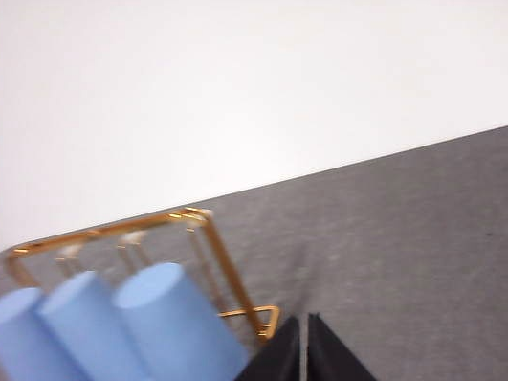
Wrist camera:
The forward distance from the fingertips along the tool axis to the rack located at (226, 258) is 262 mm.
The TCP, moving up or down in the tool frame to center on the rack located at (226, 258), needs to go 103 mm down.
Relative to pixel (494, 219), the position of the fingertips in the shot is lower.
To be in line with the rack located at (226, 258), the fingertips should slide 71 mm left.
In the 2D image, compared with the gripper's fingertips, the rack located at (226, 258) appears higher.
